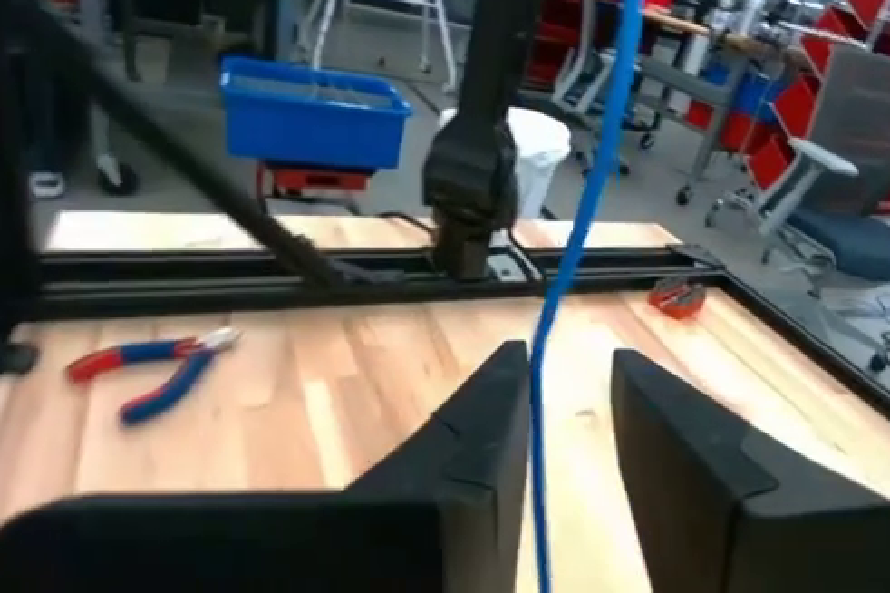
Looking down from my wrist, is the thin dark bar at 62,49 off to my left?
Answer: Yes.
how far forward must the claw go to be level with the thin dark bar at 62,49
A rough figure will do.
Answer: 28 cm or so.
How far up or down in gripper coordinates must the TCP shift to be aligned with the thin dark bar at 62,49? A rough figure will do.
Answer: It's 6 cm up.
